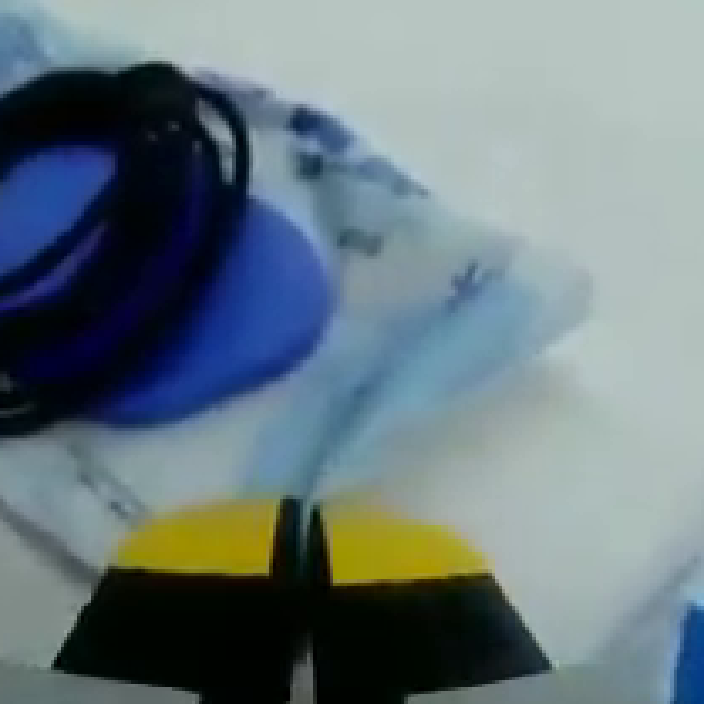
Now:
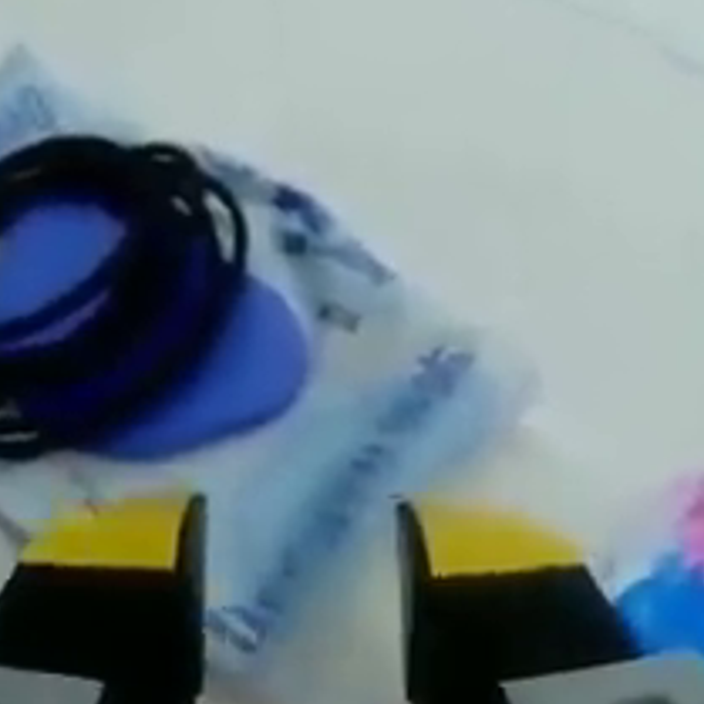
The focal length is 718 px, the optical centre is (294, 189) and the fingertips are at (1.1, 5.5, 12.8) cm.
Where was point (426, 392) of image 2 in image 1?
[460, 316]
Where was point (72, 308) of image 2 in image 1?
[59, 259]
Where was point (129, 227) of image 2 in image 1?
[119, 161]
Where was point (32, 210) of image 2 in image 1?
[22, 158]
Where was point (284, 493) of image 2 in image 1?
[305, 448]
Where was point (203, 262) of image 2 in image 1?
[204, 193]
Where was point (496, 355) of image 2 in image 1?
[538, 264]
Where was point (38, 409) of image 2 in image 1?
[31, 376]
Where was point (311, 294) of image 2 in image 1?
[329, 220]
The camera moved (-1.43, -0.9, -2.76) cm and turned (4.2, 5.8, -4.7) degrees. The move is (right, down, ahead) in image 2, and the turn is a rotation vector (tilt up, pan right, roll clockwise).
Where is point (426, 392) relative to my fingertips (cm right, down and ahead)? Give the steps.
Match in image 1: (460, 316)
Lens distortion: small
Corrected for the turn = (460, 316) rotated by (-4.2, -5.8, 4.7) degrees = (374, 379)
Disparity in x = 374 − 426 = -52 px
Pixels from centre = 374 − 294 = 80 px
Depth = (focal length × move right − pixels from centre × move ahead) / disparity = (718 × (-1.43) − 80 × (-2.76)) / (-52) = (-1026.74 − (-220.8)) / (-52) = -805.94 / (-52) = 15.5 cm
Right of the camera ≈ 3.0 cm
Down from the camera ≈ 4.6 cm
Offset = (right, down, depth) − fingertips = (3.0, 4.6, 15.5) − (1.1, 5.5, 12.8) = (1.9, -0.9, 2.7) cm
Between the fingers? no
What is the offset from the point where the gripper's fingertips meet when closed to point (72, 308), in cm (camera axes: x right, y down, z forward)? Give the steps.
Match in image 1: (59, 259)
Lens distortion: small
Corrected for the turn = (59, 259) rotated by (-4.2, -5.8, 4.7) degrees = (-35, 293)
Disparity in x = -35 − 72 = -107 px
Pixels from centre = -35 − 294 = -329 px
Depth = (focal length × move right − pixels from centre × move ahead) / disparity = (718 × (-1.43) − (-329) × (-2.76)) / (-107) = (-1026.74 − 908.04) / (-107) = -1934.78 / (-107) = 18.1 cm
Right of the camera ≈ -5.9 cm
Down from the camera ≈ 3.1 cm
Offset = (right, down, depth) − fingertips = (-5.9, 3.1, 18.1) − (1.1, 5.5, 12.8) = (-7.0, -2.4, 5.3) cm
Between the fingers? no
